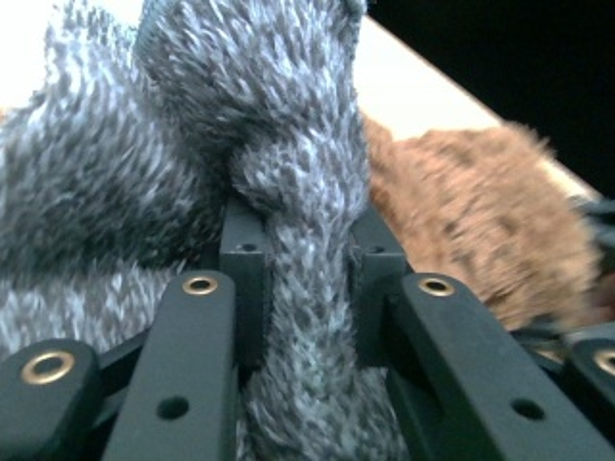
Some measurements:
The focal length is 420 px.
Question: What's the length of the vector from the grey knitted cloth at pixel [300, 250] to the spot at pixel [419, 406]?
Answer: 0.035 metres

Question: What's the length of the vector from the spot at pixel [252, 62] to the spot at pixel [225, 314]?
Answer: 0.054 metres

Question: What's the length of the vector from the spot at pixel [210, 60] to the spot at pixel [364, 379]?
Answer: 0.075 metres

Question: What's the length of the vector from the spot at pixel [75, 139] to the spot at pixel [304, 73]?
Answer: 0.051 metres

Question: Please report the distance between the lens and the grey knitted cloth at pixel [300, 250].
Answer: 0.086 metres

